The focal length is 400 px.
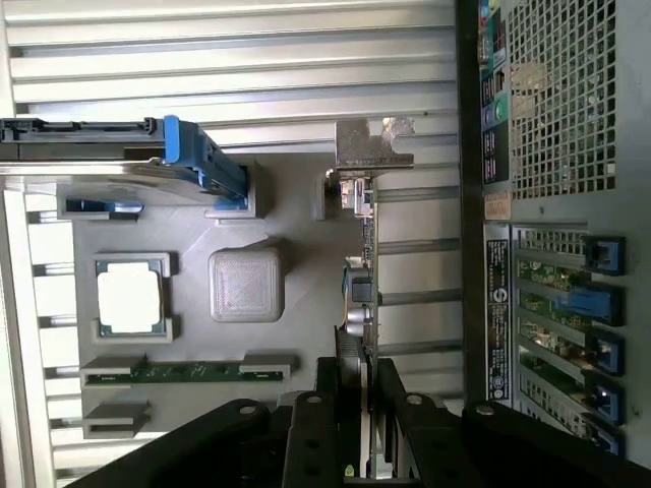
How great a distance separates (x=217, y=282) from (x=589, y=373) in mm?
168

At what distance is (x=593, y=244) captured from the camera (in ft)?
0.56

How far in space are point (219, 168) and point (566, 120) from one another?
164mm

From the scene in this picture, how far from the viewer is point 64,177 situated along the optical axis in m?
0.15

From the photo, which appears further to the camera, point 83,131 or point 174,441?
point 83,131

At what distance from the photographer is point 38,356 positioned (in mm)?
302

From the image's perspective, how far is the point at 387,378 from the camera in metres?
0.13

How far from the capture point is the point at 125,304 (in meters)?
0.28

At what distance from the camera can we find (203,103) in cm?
29.6

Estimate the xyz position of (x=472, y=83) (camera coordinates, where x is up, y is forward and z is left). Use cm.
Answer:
(11.5, 27.8, -10.3)

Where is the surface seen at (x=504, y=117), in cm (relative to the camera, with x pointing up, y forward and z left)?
(8.2, 24.8, -11.2)

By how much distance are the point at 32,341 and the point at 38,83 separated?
0.634 ft

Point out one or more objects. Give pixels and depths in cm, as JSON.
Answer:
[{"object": "blue-railed drive", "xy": [154, 164], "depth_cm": 14.3}, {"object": "gpu", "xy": [361, 306], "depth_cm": 14.7}, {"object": "square CPU chip", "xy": [130, 295], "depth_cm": 27.7}, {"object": "memory stick", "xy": [184, 373], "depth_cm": 28.2}]

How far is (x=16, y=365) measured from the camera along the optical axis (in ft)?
0.99

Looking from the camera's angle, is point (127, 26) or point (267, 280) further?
point (127, 26)

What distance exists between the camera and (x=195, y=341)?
0.967 ft

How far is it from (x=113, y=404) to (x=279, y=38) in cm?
29.4
